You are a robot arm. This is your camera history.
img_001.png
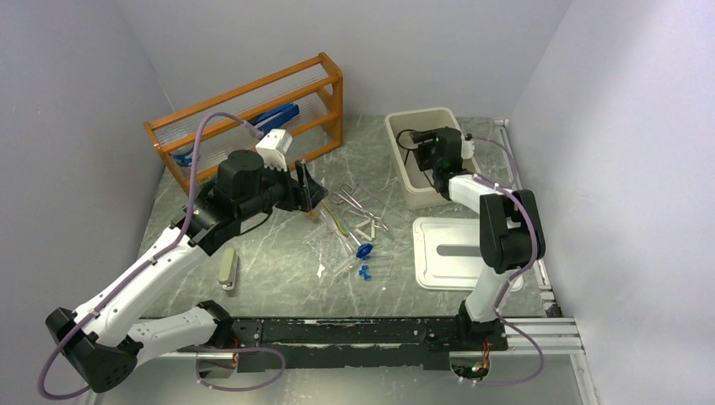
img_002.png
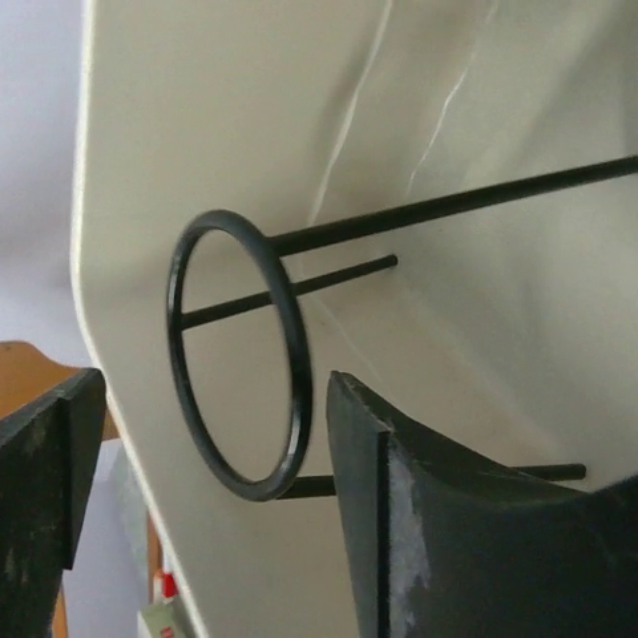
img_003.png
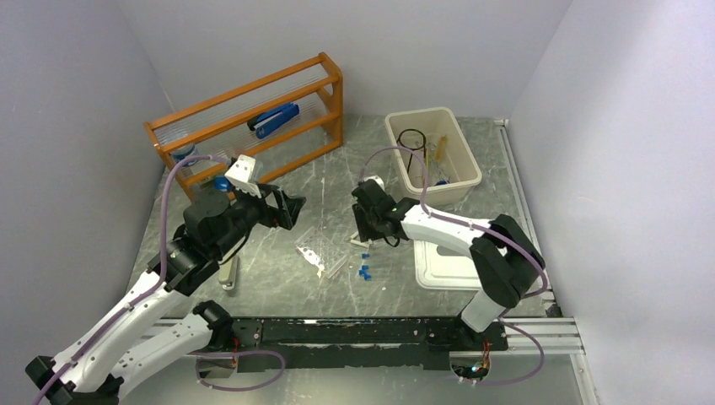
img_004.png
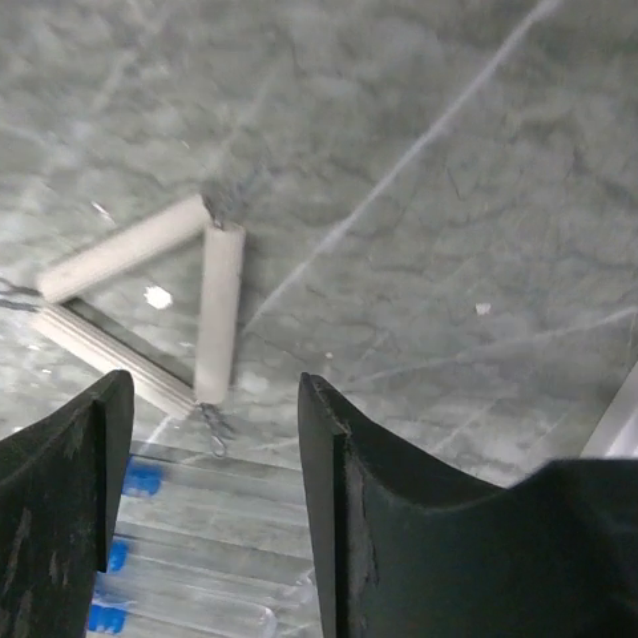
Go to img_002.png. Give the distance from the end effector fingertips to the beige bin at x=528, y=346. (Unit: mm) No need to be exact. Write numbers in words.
one hundred thirty-eight millimetres

